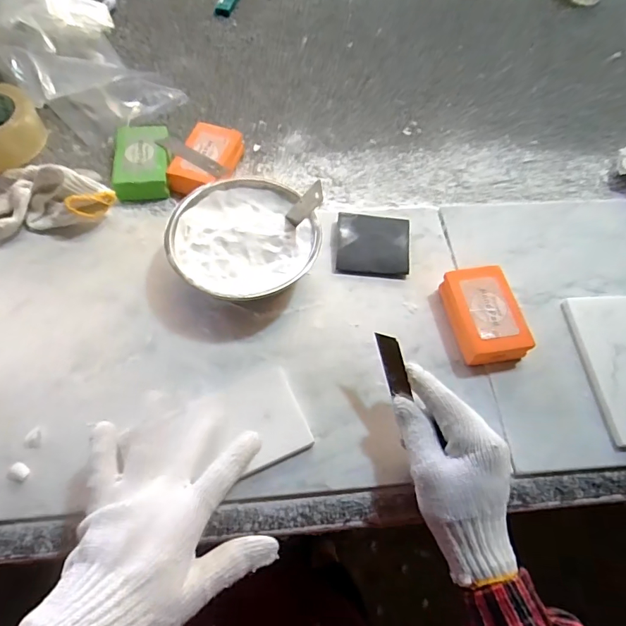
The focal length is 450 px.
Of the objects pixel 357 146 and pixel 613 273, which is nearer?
pixel 613 273

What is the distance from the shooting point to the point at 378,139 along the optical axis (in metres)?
0.615

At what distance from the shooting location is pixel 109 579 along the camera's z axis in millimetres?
263

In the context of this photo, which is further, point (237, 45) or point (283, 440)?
point (237, 45)

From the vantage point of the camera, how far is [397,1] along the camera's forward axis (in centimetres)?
81.1

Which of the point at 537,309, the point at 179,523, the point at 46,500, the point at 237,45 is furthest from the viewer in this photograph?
the point at 237,45

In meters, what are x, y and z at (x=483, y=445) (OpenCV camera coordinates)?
(0.123, 0.096, 0.327)

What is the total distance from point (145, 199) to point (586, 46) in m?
0.795

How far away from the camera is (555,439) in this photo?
1.321 ft

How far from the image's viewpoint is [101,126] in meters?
0.595

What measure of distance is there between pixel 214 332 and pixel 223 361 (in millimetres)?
33

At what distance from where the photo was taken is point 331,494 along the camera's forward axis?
0.379 meters

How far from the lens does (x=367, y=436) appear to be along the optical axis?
1.307 feet

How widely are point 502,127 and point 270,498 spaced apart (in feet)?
1.934

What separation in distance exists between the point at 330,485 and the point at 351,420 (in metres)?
0.058

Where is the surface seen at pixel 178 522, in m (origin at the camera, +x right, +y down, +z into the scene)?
(-0.088, 0.137, 0.295)

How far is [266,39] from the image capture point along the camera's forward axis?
72.1 cm

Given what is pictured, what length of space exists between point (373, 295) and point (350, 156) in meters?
0.223

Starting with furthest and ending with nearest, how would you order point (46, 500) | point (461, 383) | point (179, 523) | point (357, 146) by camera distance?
point (357, 146), point (461, 383), point (46, 500), point (179, 523)

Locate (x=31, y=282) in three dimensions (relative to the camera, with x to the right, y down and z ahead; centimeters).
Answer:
(-28.8, -3.1, 46.1)

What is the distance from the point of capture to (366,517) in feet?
1.240

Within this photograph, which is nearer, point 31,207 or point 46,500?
point 46,500

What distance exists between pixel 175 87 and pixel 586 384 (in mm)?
639
